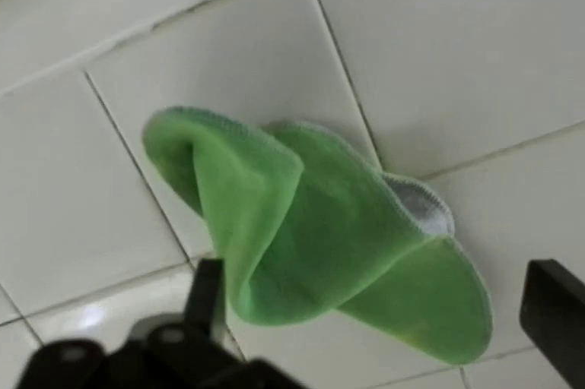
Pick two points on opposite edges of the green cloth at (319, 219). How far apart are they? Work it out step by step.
Actual span: about 8.4 cm
Edges: (299, 322), (336, 136)
Span in pixels = sqrt((336 - 299)^2 + (322 - 136)^2) = 190 px
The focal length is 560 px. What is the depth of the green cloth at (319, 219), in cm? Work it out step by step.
Distance = focal length * actual span / span in pixels = 560 * 8.4 / 190 = 24.8 cm
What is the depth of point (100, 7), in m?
0.245
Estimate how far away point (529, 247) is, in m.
0.270
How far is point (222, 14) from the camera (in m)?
0.241
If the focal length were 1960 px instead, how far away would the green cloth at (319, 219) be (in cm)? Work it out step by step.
Distance = focal length * actual span / span in pixels = 1960 * 8.4 / 190 = 86.7 cm
